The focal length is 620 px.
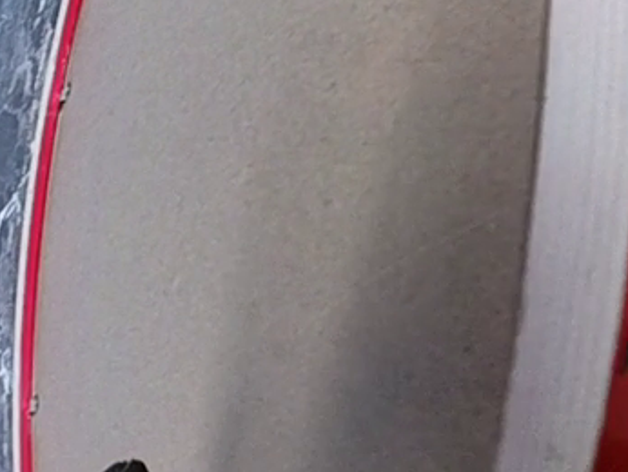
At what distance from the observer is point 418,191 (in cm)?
13.8

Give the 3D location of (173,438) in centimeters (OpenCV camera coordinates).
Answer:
(-5.0, 7.2, 21.0)

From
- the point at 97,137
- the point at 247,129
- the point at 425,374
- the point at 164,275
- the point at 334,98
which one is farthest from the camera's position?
the point at 97,137

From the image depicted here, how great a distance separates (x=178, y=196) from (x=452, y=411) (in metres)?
0.129

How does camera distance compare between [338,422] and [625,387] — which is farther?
[338,422]

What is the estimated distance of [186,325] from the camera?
0.206 m

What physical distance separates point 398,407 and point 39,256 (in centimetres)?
26.2

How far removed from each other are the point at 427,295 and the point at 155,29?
175mm

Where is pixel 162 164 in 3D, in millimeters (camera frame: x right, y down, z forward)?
(-57, -26, 227)

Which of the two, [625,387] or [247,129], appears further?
[247,129]

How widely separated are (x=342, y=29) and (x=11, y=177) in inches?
12.87

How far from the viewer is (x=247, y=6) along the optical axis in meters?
0.196

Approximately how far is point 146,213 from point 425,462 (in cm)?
14.8

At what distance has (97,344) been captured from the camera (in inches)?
10.29

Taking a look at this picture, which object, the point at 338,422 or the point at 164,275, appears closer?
the point at 338,422

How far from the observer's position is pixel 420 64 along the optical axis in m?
0.139

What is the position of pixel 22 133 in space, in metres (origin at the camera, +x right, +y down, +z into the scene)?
(-0.202, -0.066, 0.394)

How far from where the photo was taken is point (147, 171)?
236mm

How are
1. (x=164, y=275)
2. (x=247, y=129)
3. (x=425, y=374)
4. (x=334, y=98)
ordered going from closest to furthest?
(x=425, y=374)
(x=334, y=98)
(x=247, y=129)
(x=164, y=275)

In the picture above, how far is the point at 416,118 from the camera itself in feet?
0.456

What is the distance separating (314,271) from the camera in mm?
161

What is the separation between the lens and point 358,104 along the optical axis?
15.3 cm

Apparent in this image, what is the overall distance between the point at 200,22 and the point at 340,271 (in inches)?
4.64
